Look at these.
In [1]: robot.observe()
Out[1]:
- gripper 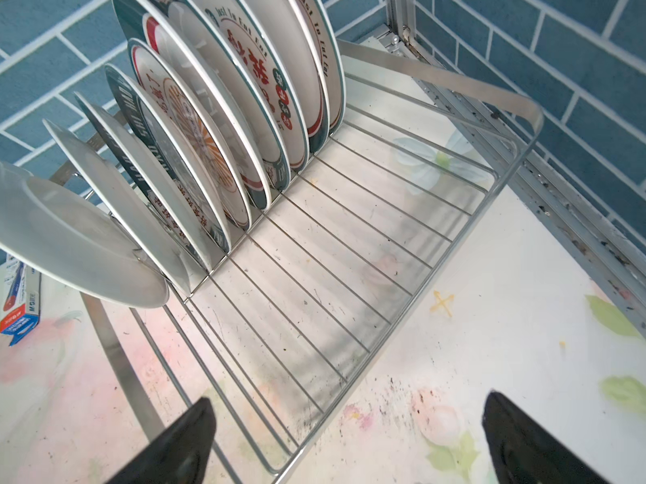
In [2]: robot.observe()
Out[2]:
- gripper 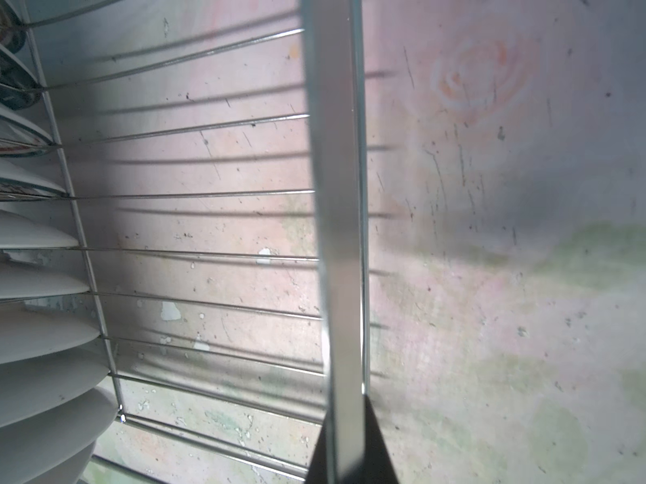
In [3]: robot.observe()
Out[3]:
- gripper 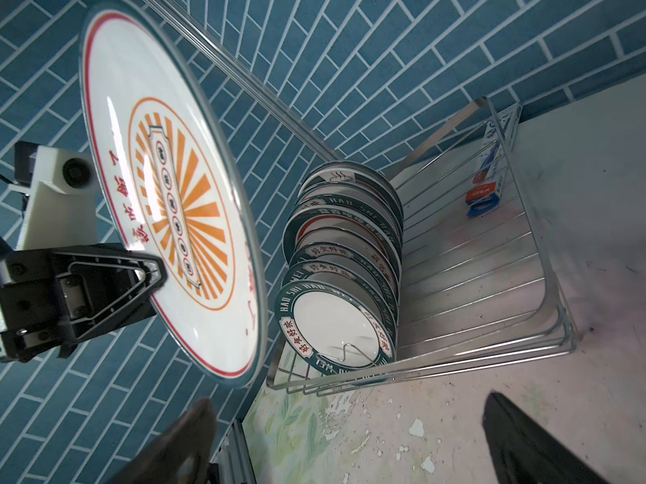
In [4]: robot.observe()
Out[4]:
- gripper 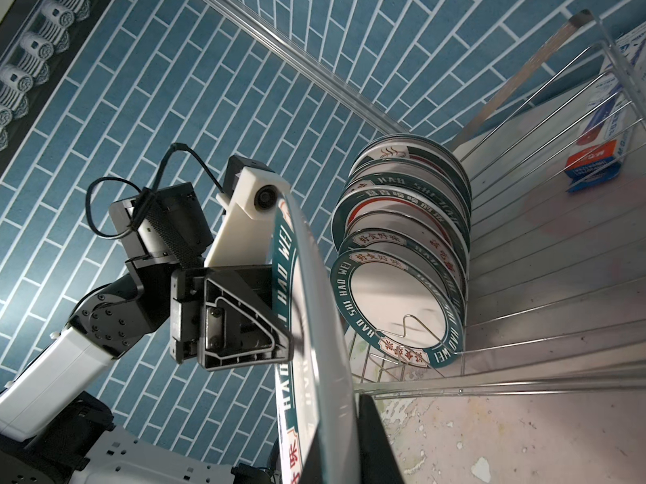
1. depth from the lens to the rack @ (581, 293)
0.227 metres
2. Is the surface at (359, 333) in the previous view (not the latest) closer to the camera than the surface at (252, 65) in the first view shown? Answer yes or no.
no
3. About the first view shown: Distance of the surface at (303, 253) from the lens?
0.321 metres
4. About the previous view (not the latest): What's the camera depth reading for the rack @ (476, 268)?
0.351 metres
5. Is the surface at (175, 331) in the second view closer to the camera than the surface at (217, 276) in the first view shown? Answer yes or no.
yes
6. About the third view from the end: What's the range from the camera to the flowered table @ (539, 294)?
0.119 metres
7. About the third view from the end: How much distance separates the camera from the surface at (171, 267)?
0.208 metres
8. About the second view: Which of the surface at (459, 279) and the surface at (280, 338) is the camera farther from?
the surface at (280, 338)
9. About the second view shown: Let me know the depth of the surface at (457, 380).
0.142 metres
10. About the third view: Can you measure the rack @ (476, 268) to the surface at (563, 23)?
0.309 metres
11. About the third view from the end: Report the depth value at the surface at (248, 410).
0.208 metres
